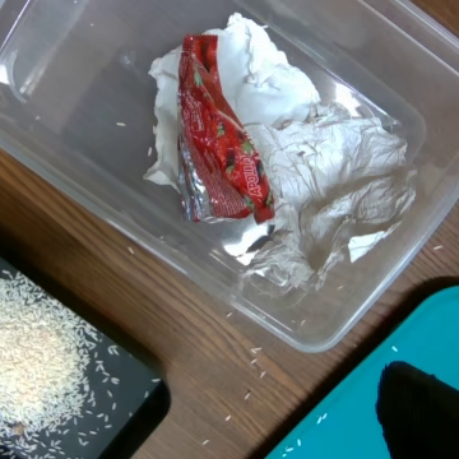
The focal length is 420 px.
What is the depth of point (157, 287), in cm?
34.3
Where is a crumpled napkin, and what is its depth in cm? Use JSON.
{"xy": [333, 179], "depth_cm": 30.1}
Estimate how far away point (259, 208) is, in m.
0.291
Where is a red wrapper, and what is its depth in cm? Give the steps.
Location: (218, 152)
Opposite edges: (212, 35), (229, 218)
Span in pixels = sqrt((229 - 212)^2 + (218 - 35)^2) = 184 px
Actual span ≈ 12.2 cm
Depth = focal length * actual span / span in pixels = 420 * 12.2 / 184 = 27.8 cm
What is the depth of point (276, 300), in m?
0.325
